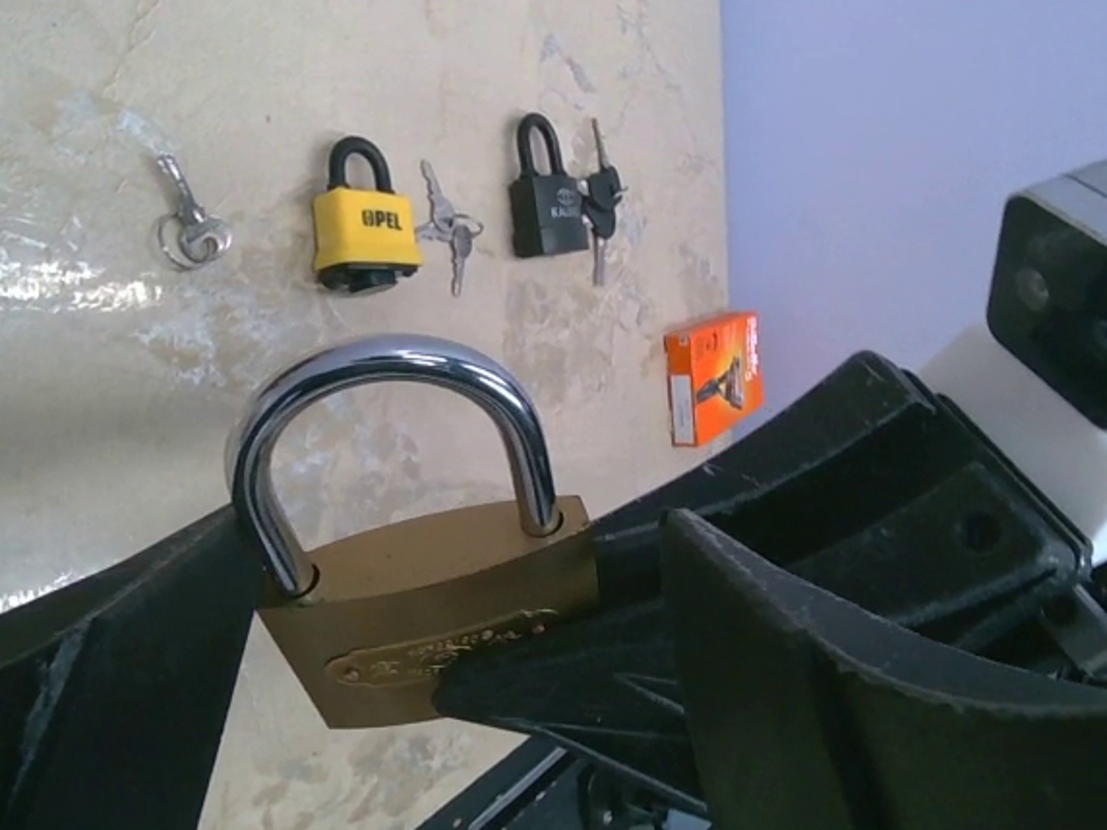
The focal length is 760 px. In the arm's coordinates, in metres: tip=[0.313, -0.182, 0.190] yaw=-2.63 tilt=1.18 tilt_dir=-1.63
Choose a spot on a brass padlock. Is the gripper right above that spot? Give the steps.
Brass padlock: at (403, 596)
Spot straight below the gripper: (440, 517)
Error right in the image ≈ -0.010 m
Error up in the image ≈ -0.014 m
Image right, in the arm's axes = (cos(yaw), sin(yaw)) = (cos(-2.63), sin(-2.63)) = (-0.872, -0.490)
Image up, in the arm's axes = (-sin(yaw), cos(yaw)) = (0.490, -0.872)
Move = error right × image right + error up × image up = -0.010 × (-0.872, -0.490) + (-0.014) × (0.490, -0.872) = (0.002, 0.017) m
Target = tip + move = (0.313, -0.182) + (0.002, 0.017) = (0.315, -0.165) m
Length of the move = √(0.002² + 0.017²) = 0.017 m
Lined up (within 0.02 m)? 0.017 < 0.02, so yes
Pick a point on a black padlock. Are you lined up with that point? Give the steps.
Black padlock: at (546, 204)
Spot straight below the gripper: (440, 517)
Error right in the image ≈ 0.261 m
Error up in the image ≈ 0.155 m
Image right, in the arm's axes = (cos(yaw), sin(yaw)) = (cos(-2.63), sin(-2.63)) = (-0.872, -0.490)
Image up, in the arm's axes = (-sin(yaw), cos(yaw)) = (0.490, -0.872)
Move = error right × image right + error up × image up = 0.261 × (-0.872, -0.490) + 0.155 × (0.490, -0.872) = (-0.152, -0.263) m
Target = tip + move = (0.313, -0.182) + (-0.152, -0.263) = (0.161, -0.445) m
Length of the move = √((-0.152)² + (-0.263)²) = 0.304 m
Lined up (within 0.02 m)? 0.304 ≥ 0.02, so no
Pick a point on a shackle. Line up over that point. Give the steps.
Shackle: at (395, 358)
Spot straight below the gripper: (440, 517)
Error right in the image ≈ -0.031 m
Error up in the image ≈ 0.028 m
Image right, in the arm's axes = (cos(yaw), sin(yaw)) = (cos(-2.63), sin(-2.63)) = (-0.872, -0.490)
Image up, in the arm's axes = (-sin(yaw), cos(yaw)) = (0.490, -0.872)
Move = error right × image right + error up × image up = -0.031 × (-0.872, -0.490) + 0.028 × (0.490, -0.872) = (0.041, -0.009) m
Target = tip + move = (0.313, -0.182) + (0.041, -0.009) = (0.354, -0.191) m
Length of the move = √(0.041² + (-0.009)²) = 0.042 m
Lined up to begin with (within 0.02 m)? 0.042 ≥ 0.02, so no
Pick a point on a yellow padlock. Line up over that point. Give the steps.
Yellow padlock: at (364, 225)
Spot straight below the gripper: (440, 517)
Error right in the image ≈ 0.113 m (measured in the arm's xy plane; from this camera angle, the point appears left of the landing spot)
Error up in the image ≈ 0.109 m
Image right, in the arm's axes = (cos(yaw), sin(yaw)) = (cos(-2.63), sin(-2.63)) = (-0.872, -0.490)
Image up, in the arm's axes = (-sin(yaw), cos(yaw)) = (0.490, -0.872)
Move = error right × image right + error up × image up = 0.113 × (-0.872, -0.490) + 0.109 × (0.490, -0.872) = (-0.045, -0.150) m
Target = tip + move = (0.313, -0.182) + (-0.045, -0.150) = (0.268, -0.332) m
Length of the move = √((-0.045)² + (-0.150)²) = 0.157 m
Lined up to begin with (within 0.02 m)? 0.157 ≥ 0.02, so no
